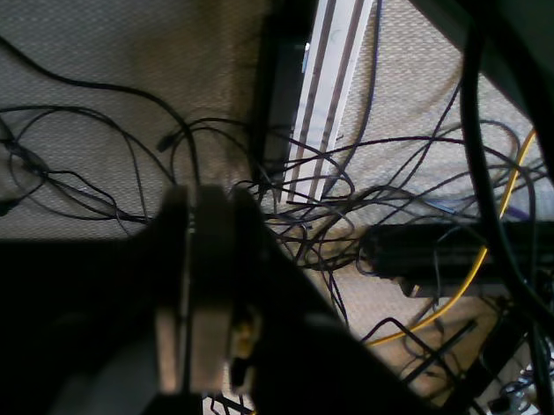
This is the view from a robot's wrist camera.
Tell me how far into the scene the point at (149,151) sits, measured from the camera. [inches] Approximately 28.1 in.
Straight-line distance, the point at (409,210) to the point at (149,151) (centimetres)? Approximately 44.2 cm.
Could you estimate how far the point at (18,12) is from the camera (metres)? Approximately 0.581 m.
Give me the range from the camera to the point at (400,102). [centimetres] Approximately 73.2 cm.
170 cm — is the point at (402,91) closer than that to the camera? Yes.
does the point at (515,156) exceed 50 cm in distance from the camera Yes.
